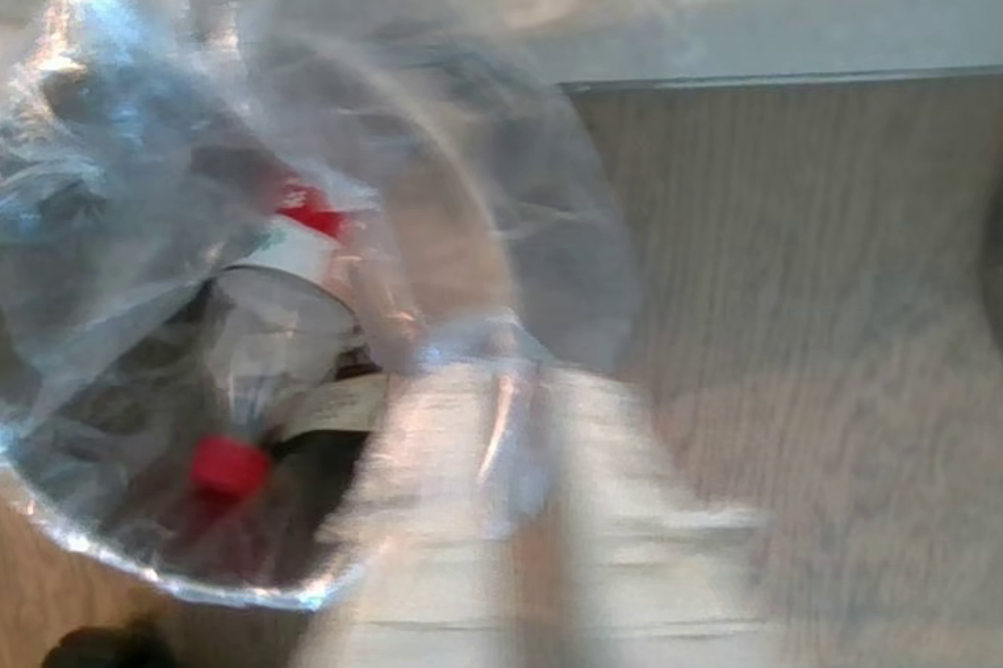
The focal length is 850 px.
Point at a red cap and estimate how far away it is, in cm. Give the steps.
Position in the image: (229, 462)
Endpoints: (194, 457), (264, 476)
Span in pixels = √((264 - 194)² + (476 - 457)²) = 73 px
Actual span ≈ 3.1 cm
Distance from the camera = focal length · actual span / span in pixels = 850 · 3.1 / 73 = 36.1 cm
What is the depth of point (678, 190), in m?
0.535
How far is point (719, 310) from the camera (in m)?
0.556
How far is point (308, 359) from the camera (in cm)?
39.1
